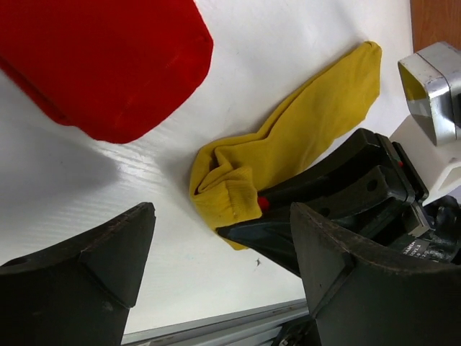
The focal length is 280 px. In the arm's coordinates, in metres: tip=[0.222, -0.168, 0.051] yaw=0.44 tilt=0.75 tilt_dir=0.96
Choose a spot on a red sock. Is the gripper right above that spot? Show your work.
Red sock: pixel (108, 66)
Going straight down, the gripper lands at: (176, 172)
Error right in the image ≈ -0.031 m
Error up in the image ≈ 0.070 m
Image right, in the arm's axes = (cos(yaw), sin(yaw)) = (cos(0.44), sin(0.44)) = (0.905, 0.426)
Image up, in the arm's axes = (-sin(yaw), cos(yaw)) = (-0.426, 0.905)
Move = error right * image right + error up * image up = -0.031 * (0.905, 0.426) + 0.070 * (-0.426, 0.905) = (-0.058, 0.050) m
New position = tip + move = (0.222, -0.168) + (-0.058, 0.050) = (0.164, -0.118) m
Distance to move = sqrt((-0.058)^2 + 0.050^2) = 0.077 m
Lined up (within 0.02 m)? 0.077 >= 0.02, so no
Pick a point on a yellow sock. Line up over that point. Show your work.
Yellow sock: pixel (234, 167)
Going straight down, the gripper lands at: (176, 172)
Error right in the image ≈ 0.038 m
Error up in the image ≈ -0.004 m
Image right, in the arm's axes = (cos(yaw), sin(yaw)) = (cos(0.44), sin(0.44)) = (0.905, 0.426)
Image up, in the arm's axes = (-sin(yaw), cos(yaw)) = (-0.426, 0.905)
Move = error right * image right + error up * image up = 0.038 * (0.905, 0.426) + (-0.004) * (-0.426, 0.905) = (0.036, 0.013) m
New position = tip + move = (0.222, -0.168) + (0.036, 0.013) = (0.258, -0.155) m
Distance to move = sqrt(0.036^2 + 0.013^2) = 0.038 m
Lined up to begin with (within 0.02 m)? 0.038 >= 0.02, so no
